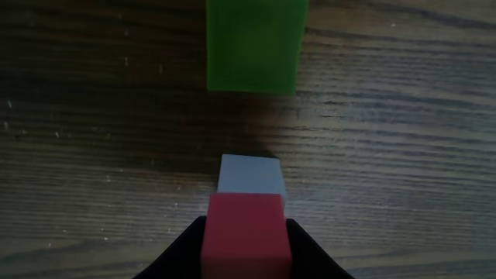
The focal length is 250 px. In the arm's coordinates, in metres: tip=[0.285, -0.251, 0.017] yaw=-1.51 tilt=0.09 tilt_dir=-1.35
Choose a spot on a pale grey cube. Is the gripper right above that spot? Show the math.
Pale grey cube: pixel (249, 174)
Spot straight below the gripper: (241, 188)
Gap right in the image ~ 0.003 m
Gap up in the image ~ 0.016 m
Image right, in the arm's axes = (cos(yaw), sin(yaw)) = (cos(-1.51), sin(-1.51)) = (0.061, -0.998)
Image up, in the arm's axes = (-sin(yaw), cos(yaw)) = (0.998, 0.061)
Move = gap right * image right + gap up * image up = 0.003 * (0.061, -0.998) + 0.016 * (0.998, 0.061) = (0.016, -0.002) m
Goal = tip + move = (0.285, -0.251) + (0.016, -0.002) = (0.301, -0.253) m
Length of the move = sqrt(0.016**2 + (-0.002)**2) = 0.016 m
Lined up (within 0.02 m)? 0.016 < 0.02, so yes
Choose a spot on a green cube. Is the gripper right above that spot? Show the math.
Green cube: pixel (256, 42)
Spot straight below the gripper: (241, 188)
Gap right in the image ~ 0.004 m
Gap up in the image ~ 0.068 m
Image right, in the arm's axes = (cos(yaw), sin(yaw)) = (cos(-1.51), sin(-1.51)) = (0.061, -0.998)
Image up, in the arm's axes = (-sin(yaw), cos(yaw)) = (0.998, 0.061)
Move = gap right * image right + gap up * image up = 0.004 * (0.061, -0.998) + 0.068 * (0.998, 0.061) = (0.068, 0.000) m
Goal = tip + move = (0.285, -0.251) + (0.068, 0.000) = (0.353, -0.251) m
Length of the move = sqrt(0.068**2 + 0.000**2) = 0.068 m
Lined up (within 0.02 m)? 0.068 >= 0.02, so no
